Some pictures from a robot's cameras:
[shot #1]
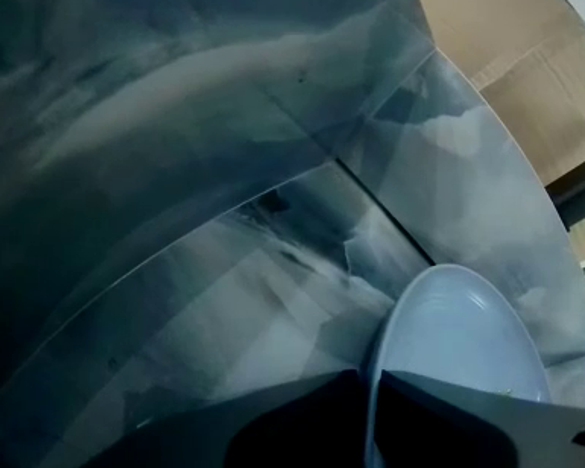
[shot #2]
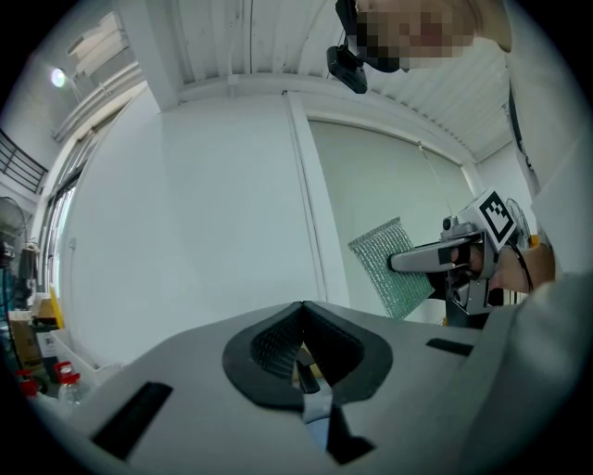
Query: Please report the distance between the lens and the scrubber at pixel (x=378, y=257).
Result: Roughly 17.2 cm from the viewpoint.
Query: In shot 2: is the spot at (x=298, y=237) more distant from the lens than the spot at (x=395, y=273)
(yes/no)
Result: Yes
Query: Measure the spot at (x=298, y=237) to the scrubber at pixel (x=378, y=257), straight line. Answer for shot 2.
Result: Around 46.2 cm, point to point.
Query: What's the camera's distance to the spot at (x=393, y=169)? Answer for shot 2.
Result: Maybe 108.0 cm.
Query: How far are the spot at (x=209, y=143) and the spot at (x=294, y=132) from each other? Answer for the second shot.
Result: The distance is about 52.9 cm.
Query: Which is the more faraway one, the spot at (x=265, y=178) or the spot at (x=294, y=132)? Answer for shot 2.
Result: The spot at (x=294, y=132), I'd say.
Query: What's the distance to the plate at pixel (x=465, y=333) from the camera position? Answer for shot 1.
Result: Looks like 14.3 cm.
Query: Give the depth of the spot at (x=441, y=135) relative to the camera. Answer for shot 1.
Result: Roughly 15.1 cm.
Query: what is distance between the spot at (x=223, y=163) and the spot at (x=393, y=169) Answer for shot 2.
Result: About 136.5 cm, straight-line.
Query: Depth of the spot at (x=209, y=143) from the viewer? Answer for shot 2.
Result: Somewhere near 66.0 cm.
